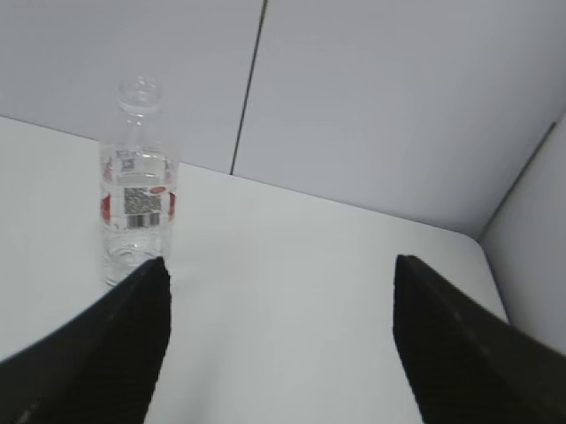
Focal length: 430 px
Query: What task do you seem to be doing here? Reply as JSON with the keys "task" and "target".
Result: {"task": "apparently approaching an item to pick it up", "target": "clear bottle with a red and white label"}
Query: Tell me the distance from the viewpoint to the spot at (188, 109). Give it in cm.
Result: 60.5 cm
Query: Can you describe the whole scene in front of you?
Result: A clear bottle with a red and white label stands upright on the left of a plain white surface. Pale panels rise behind it and on the right, and the rest of the surface is empty. Two dark gripper fingers reach in from the bottom of the view.
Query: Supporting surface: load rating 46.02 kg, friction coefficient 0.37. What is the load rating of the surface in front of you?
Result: The surface has a load rating of 46.02 kg.
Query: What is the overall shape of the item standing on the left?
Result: Roughly cylindrical, narrowing at the neck
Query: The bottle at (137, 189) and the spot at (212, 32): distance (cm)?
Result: 28.0 cm
